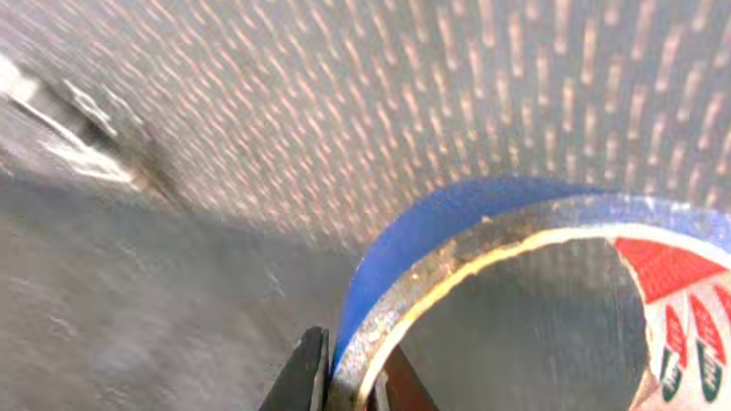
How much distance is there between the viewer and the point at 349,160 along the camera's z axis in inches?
10.10

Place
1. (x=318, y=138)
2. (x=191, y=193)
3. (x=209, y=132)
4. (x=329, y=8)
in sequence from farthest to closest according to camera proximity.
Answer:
(x=191, y=193), (x=209, y=132), (x=318, y=138), (x=329, y=8)

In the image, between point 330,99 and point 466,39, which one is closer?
point 466,39

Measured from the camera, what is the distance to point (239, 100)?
0.239 metres

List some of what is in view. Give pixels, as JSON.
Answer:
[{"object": "tape roll", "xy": [456, 221]}]

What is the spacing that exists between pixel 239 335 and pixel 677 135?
0.938 ft

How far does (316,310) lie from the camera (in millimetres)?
318

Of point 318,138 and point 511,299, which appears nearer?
point 318,138

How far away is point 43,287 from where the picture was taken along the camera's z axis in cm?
35.1

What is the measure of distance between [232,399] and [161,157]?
176mm

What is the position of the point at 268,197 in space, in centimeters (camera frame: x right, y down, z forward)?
(-7.1, -0.6, 31.3)

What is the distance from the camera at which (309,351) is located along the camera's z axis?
0.084m

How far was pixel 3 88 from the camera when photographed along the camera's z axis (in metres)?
0.269

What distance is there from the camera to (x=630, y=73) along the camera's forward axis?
0.563 ft

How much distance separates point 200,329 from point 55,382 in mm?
112

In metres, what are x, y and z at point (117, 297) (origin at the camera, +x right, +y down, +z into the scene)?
(-0.199, 0.074, 0.340)

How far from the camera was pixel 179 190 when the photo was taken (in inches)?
13.42

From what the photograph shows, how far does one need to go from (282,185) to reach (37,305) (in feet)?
0.779
